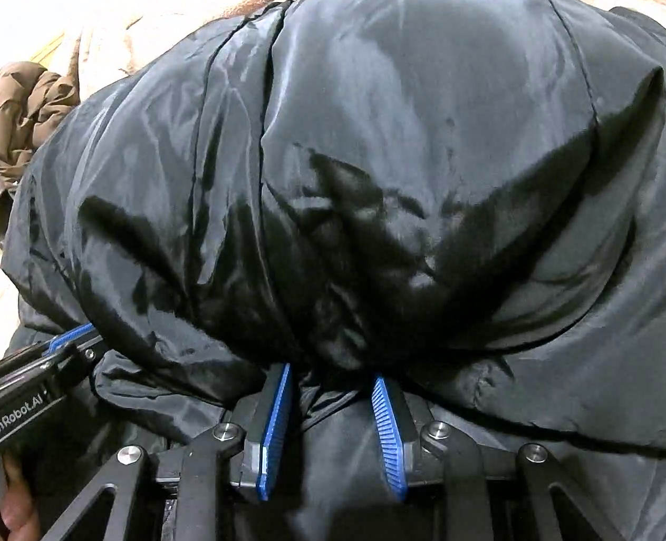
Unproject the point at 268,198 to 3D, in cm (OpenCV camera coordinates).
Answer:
(-1.9, -2.1, 9.1)

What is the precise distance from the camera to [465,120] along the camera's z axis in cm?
7.9

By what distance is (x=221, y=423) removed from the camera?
7.6 cm

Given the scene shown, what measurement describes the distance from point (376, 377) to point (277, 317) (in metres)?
0.038

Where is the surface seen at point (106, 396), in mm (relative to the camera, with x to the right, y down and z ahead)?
(-99, 53, 108)

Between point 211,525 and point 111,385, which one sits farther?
point 111,385

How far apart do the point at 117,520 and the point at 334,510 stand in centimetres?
6.2

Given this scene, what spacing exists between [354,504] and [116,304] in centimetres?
10.9

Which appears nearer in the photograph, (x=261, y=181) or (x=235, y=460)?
(x=235, y=460)

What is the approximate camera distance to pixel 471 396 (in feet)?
0.294

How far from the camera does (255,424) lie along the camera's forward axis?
76 mm

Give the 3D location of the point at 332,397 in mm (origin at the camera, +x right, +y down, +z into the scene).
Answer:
(0, 43, 105)

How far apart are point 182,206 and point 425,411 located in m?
0.099

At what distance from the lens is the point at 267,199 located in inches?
3.59

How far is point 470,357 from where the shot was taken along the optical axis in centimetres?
9.5

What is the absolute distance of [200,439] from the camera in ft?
0.227

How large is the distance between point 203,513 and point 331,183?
85 mm

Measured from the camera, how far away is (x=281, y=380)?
0.325 ft

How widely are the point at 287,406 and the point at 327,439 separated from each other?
1.7cm

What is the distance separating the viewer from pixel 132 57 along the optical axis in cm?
37.8

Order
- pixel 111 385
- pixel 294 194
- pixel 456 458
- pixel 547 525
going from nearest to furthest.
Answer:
pixel 547 525, pixel 456 458, pixel 294 194, pixel 111 385

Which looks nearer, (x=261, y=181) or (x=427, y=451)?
(x=427, y=451)

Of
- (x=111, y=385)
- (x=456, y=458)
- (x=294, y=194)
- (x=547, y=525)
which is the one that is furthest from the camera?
(x=111, y=385)
